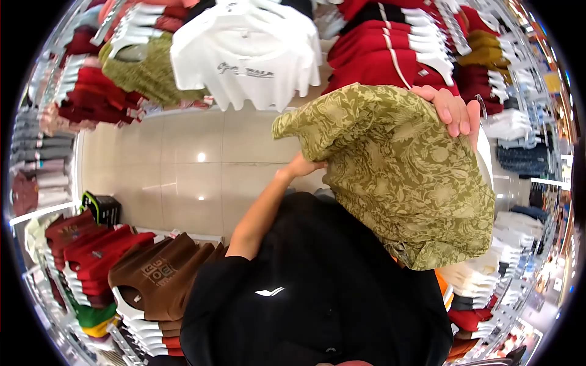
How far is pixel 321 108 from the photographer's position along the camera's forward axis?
191 mm

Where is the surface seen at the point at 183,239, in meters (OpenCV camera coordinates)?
(-0.664, 0.307, 0.918)

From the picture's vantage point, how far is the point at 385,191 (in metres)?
0.27

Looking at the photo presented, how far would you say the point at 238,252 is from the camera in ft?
1.19

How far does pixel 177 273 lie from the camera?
0.64 meters

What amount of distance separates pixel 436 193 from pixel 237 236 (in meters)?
0.38

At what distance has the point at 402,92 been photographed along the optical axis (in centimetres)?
14.3

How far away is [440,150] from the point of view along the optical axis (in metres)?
0.17

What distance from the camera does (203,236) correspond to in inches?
54.37

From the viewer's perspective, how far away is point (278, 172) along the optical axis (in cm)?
53.2

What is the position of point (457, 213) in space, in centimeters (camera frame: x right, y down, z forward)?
(23.7, 4.2, 20.7)

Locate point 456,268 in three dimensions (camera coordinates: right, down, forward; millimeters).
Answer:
(876, 457, 694)

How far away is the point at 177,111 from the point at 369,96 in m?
1.68

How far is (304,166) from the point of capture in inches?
21.12
